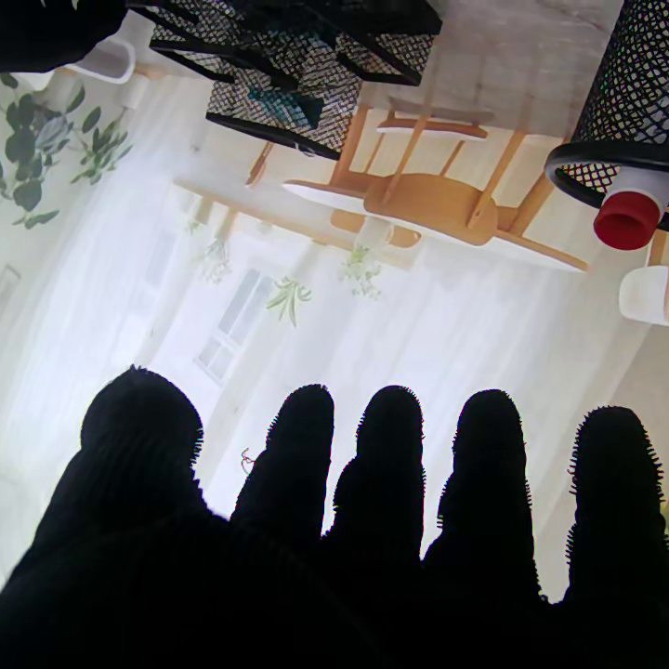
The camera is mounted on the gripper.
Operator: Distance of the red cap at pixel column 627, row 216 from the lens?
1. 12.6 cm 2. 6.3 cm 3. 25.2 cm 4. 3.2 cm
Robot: 1
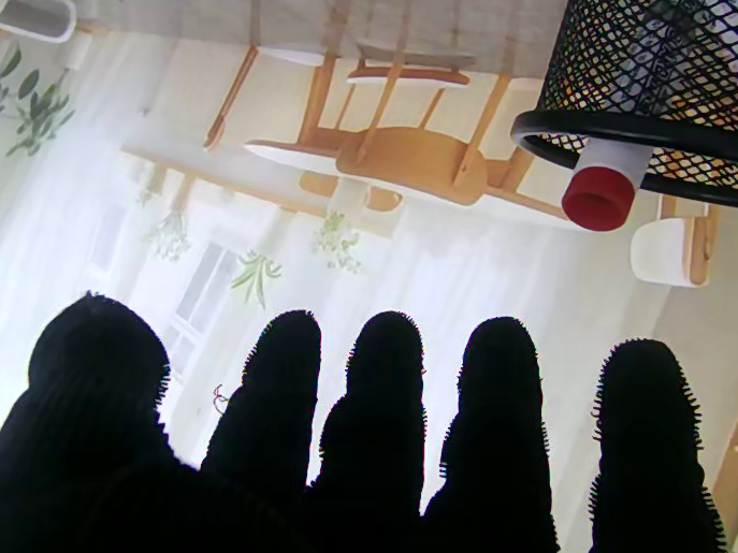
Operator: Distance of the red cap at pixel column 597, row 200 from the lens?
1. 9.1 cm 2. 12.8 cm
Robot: 2
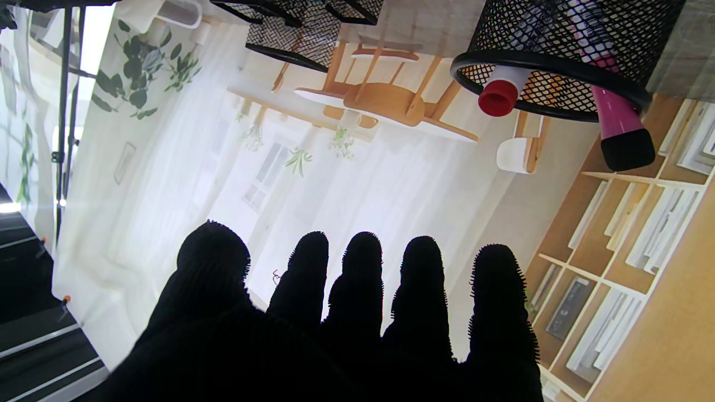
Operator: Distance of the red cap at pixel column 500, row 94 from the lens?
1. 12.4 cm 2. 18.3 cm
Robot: 1
